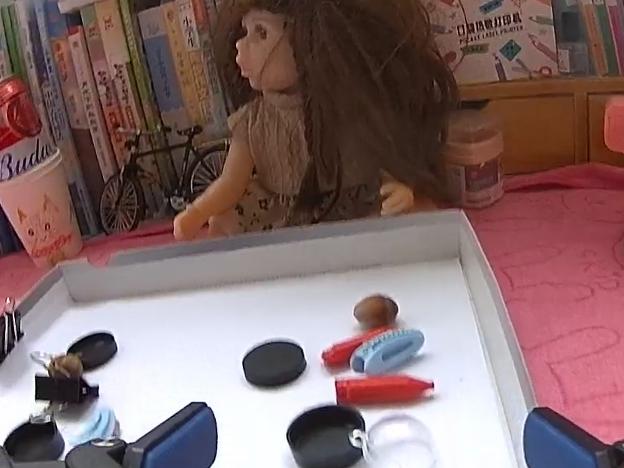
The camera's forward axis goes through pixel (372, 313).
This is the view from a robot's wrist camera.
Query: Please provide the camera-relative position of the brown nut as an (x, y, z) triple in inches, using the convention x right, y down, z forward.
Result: (0.0, 0.7, 12.2)
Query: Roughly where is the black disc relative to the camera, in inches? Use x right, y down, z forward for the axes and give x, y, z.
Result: (-2.1, 1.8, 11.3)
